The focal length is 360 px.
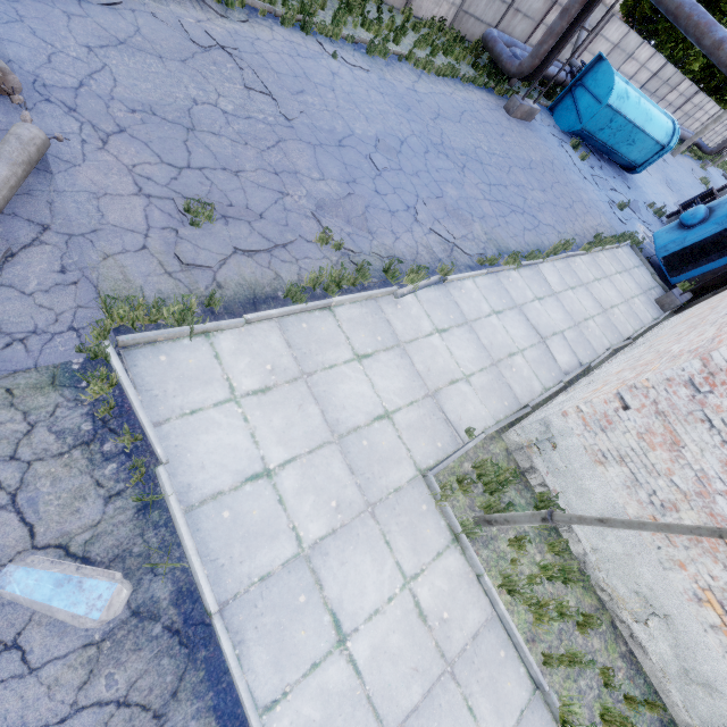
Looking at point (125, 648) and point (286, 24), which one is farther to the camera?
point (286, 24)

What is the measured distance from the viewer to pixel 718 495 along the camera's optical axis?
4348 millimetres

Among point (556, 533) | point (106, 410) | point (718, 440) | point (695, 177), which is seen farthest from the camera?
point (695, 177)

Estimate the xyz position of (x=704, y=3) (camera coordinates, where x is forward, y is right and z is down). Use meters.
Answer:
(25.16, 23.62, -24.88)

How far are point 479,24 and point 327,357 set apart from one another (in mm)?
20884

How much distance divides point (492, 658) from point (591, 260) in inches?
478

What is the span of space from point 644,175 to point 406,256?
24764mm

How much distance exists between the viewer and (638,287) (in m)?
13.2

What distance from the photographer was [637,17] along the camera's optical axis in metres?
26.5

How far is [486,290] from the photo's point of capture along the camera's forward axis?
27.7 feet

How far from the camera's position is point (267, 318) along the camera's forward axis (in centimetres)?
532

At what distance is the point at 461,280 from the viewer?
8.16 meters

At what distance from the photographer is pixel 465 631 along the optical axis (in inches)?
181

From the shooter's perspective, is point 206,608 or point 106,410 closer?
point 206,608

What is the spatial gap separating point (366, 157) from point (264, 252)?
450cm

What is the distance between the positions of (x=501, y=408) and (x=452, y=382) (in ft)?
3.75

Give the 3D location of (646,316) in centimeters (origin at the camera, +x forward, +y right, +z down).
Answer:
(1230, 959, -159)

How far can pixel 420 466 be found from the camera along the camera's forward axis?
542 centimetres

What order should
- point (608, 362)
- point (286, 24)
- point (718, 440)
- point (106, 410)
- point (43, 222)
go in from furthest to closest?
point (286, 24)
point (608, 362)
point (43, 222)
point (718, 440)
point (106, 410)

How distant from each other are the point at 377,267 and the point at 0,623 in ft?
21.3

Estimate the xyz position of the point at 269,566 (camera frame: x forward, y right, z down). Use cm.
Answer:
(395, -102, 220)

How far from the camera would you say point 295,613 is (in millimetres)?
3857

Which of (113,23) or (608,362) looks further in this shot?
(608,362)
